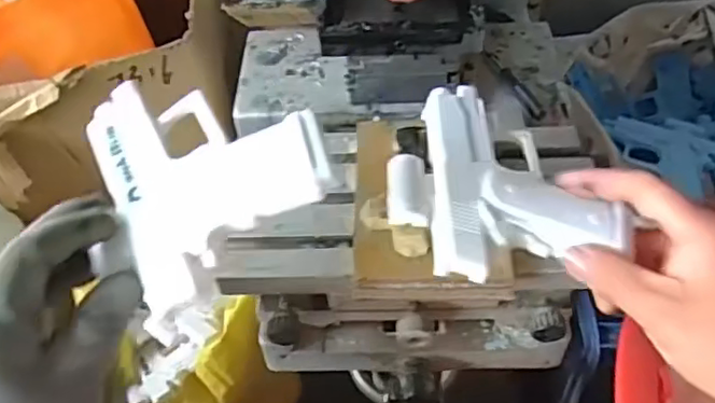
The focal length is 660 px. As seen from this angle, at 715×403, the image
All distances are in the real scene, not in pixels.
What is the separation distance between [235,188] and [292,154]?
1.30 inches

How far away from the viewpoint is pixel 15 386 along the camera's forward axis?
10.77 inches

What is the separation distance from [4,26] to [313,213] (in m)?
0.55

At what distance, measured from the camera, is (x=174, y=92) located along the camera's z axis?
2.336 feet

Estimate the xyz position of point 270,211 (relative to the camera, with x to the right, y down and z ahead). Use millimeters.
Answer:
(-40, 5, 305)

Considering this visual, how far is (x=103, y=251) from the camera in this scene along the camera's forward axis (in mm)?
326

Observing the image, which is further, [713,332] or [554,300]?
[554,300]

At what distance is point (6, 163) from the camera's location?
0.72m

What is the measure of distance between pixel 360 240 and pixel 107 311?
14.6 centimetres

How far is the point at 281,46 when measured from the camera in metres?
0.64

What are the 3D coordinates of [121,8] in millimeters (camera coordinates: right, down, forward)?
(-289, -236, 807)

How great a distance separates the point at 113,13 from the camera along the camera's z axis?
2.646 feet

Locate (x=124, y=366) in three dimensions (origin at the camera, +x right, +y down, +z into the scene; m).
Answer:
(-0.281, 0.199, 0.798)

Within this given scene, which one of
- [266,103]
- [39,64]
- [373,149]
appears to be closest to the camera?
[373,149]

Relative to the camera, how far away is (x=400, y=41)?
18.51 inches

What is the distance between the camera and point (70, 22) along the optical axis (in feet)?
2.59

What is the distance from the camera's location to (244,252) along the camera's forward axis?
0.41 metres

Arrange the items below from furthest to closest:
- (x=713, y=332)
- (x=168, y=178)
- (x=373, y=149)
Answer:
1. (x=373, y=149)
2. (x=168, y=178)
3. (x=713, y=332)

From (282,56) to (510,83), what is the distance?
0.700 ft

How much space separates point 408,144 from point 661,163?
479 millimetres

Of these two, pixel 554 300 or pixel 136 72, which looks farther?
pixel 136 72

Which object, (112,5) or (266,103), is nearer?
(266,103)

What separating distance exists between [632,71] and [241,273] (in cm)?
64.4
